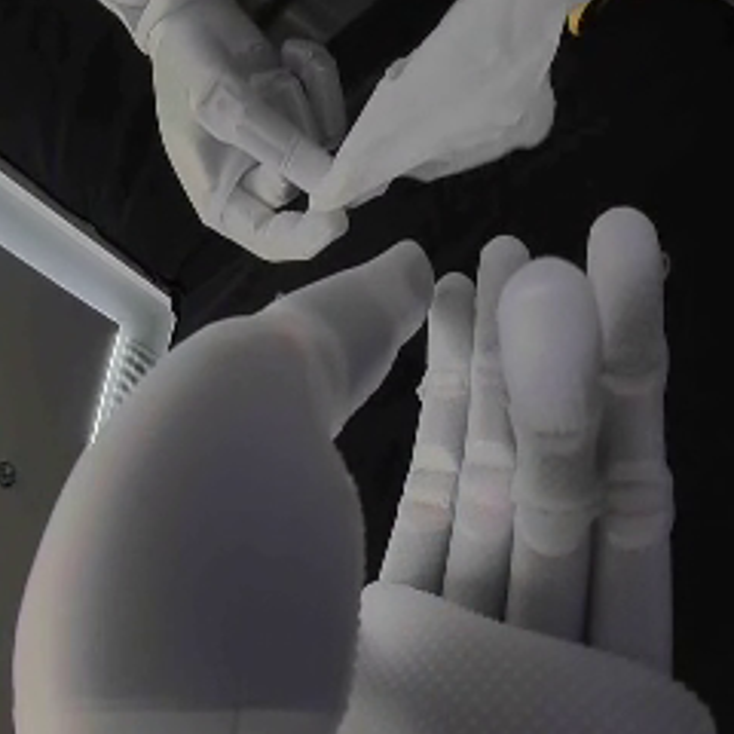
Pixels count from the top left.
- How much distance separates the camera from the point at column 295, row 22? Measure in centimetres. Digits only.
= 99.0
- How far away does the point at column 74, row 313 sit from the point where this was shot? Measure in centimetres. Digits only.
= 117.9
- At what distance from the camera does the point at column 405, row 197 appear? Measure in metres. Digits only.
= 0.872
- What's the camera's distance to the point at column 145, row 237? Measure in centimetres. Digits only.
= 137.3
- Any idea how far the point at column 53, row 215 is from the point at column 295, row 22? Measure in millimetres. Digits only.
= 966
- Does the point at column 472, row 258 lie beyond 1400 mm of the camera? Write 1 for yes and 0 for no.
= 0
